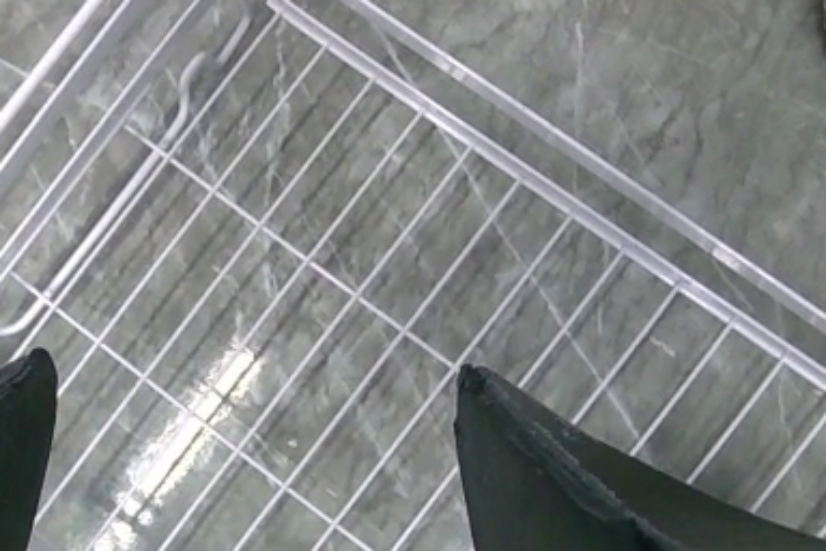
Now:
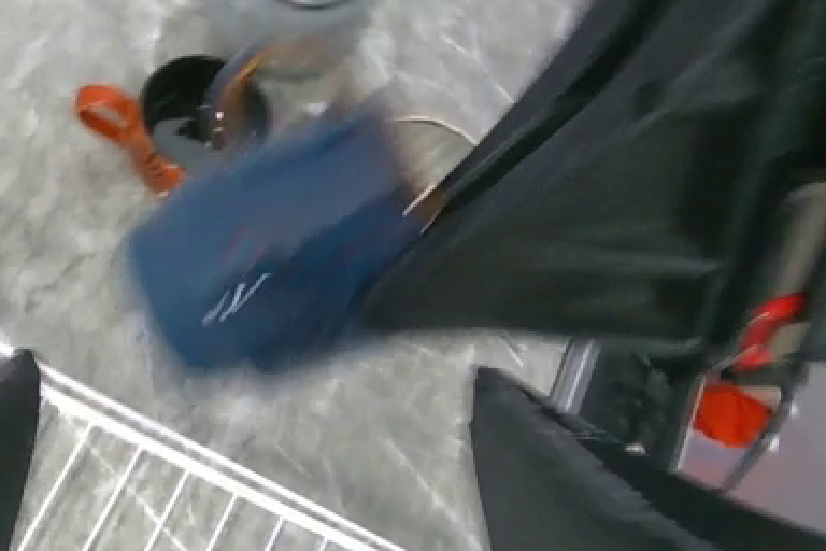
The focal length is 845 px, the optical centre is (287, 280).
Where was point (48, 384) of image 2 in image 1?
[461, 151]
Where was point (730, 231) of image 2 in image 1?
out of view
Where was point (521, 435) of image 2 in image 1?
on the gripper
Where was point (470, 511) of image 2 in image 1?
out of view
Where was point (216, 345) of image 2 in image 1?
moved
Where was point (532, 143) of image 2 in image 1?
moved
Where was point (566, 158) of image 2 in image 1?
out of view
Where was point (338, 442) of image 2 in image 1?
[796, 275]
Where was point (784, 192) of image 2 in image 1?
out of view
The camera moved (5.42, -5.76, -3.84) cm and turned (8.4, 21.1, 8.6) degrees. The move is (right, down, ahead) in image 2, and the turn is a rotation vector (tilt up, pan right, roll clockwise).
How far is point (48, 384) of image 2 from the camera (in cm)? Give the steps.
Same point in image 1: (461, 151)
Lens distortion: small
Without the rotation = (461, 151) rotated by (-8.4, -21.1, -8.6) degrees = (135, 276)
Parallax in y = 276 - 384 = -108 px
Pixels from centre = 276 - 280 = -4 px
Depth = (focal length · move down - pixels from centre · move ahead) / parallax = (845 · (-5.76) - (-4) · (-3.84)) / (-108) = (-4867.2 - 15.36) / (-108) = -4882.56 / (-108) = 45.2 cm
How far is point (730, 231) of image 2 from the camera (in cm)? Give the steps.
Same point in image 1: out of view, so can't triangulate
Estimated depth ≈ 17.5 cm
